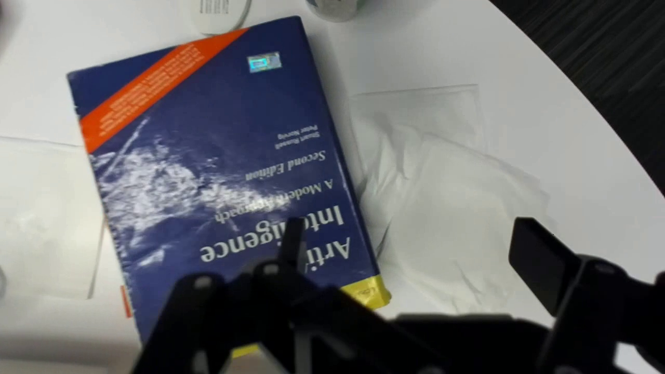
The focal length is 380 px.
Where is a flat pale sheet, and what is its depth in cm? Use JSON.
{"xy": [46, 218], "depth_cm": 31.7}
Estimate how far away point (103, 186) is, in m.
0.282
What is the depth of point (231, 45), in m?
0.298
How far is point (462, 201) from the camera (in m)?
0.352
